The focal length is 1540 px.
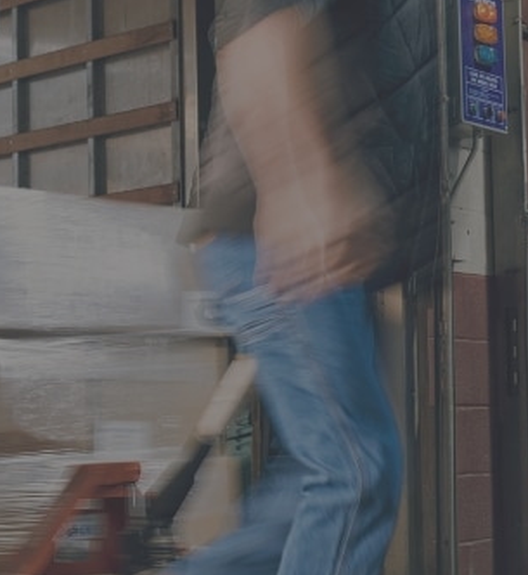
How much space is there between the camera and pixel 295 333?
9.50 feet

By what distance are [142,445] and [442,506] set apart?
1.51 metres

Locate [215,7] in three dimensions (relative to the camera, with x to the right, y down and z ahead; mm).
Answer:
(-225, -1296, 7119)

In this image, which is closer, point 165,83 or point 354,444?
point 354,444

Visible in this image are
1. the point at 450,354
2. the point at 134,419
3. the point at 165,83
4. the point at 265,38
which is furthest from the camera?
the point at 165,83

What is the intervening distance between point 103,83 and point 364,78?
4618 mm

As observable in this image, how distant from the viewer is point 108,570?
15.6 feet

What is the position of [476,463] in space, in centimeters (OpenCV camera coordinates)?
(88, 73, 638)

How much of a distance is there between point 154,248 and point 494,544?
2.25 metres

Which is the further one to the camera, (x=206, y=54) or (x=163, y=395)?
(x=206, y=54)

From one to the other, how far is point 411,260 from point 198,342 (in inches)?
89.8

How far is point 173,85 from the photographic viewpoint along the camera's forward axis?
22.9 feet

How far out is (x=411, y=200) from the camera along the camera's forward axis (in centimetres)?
303

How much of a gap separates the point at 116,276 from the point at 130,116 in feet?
7.93

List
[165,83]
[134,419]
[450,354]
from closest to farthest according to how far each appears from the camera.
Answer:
[134,419], [450,354], [165,83]

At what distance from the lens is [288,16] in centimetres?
285

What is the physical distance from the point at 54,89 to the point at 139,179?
87 centimetres

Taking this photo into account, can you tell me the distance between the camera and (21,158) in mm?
7897

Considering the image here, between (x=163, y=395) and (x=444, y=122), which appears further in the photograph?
(x=444, y=122)

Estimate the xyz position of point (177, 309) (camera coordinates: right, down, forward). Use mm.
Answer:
(-288, 72, 5156)

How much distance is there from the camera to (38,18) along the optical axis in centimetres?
797

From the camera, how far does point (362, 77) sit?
118 inches

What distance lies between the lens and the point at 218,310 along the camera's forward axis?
3124 mm
